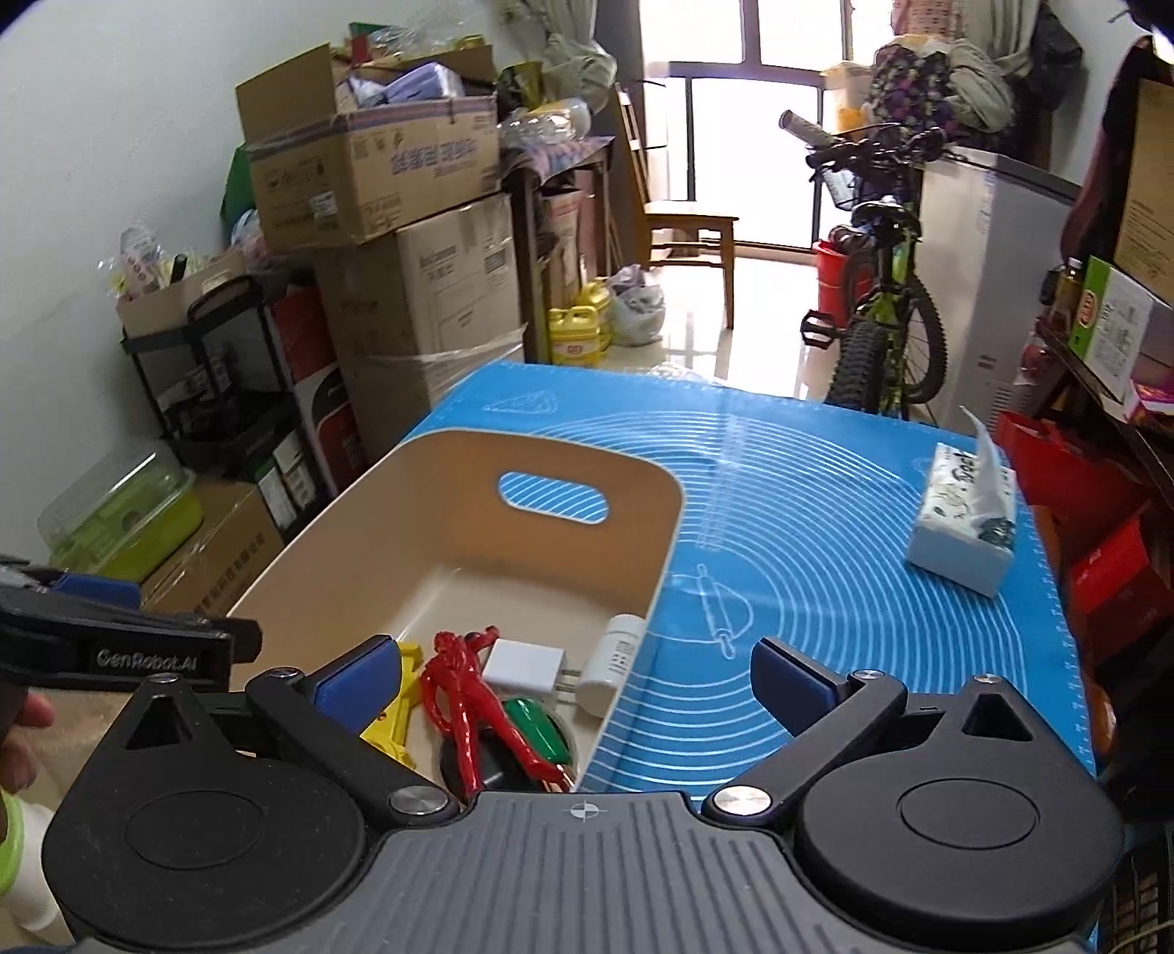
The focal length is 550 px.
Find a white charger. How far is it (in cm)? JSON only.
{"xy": [525, 665], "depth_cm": 32.6}
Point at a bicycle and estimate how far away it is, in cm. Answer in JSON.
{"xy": [881, 294], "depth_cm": 86.1}
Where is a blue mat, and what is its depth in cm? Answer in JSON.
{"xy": [808, 529], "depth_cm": 43.9}
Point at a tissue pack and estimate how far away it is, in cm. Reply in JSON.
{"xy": [965, 525], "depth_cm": 35.3}
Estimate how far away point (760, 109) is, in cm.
222.4
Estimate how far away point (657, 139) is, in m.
2.092
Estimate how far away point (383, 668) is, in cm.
11.6
